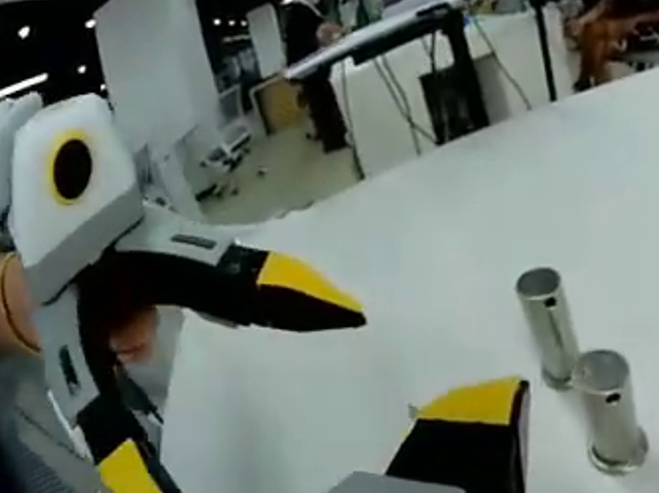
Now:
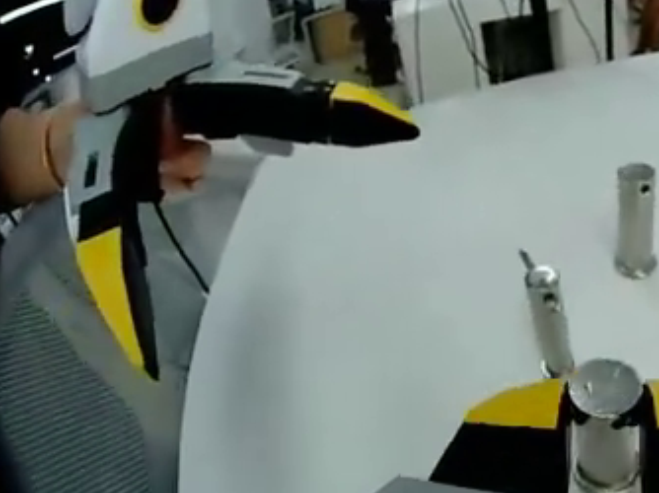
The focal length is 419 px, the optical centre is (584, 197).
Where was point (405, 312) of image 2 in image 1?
[332, 444]
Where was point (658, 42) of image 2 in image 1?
[600, 69]
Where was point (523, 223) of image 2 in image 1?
[443, 328]
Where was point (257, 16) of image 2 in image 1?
[204, 94]
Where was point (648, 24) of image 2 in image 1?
[587, 51]
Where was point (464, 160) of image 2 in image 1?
[385, 253]
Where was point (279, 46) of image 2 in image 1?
[228, 121]
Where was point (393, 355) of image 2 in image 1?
out of view
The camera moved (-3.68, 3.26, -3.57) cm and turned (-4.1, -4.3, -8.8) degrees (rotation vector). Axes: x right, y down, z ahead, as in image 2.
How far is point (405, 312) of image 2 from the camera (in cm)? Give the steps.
In image 1: (332, 444)
Lens distortion: too large to triangulate
Depth ≈ 22.0 cm
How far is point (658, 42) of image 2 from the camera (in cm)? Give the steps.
In image 1: (600, 69)
Lens distortion: too large to triangulate
Depth ≈ 223.0 cm
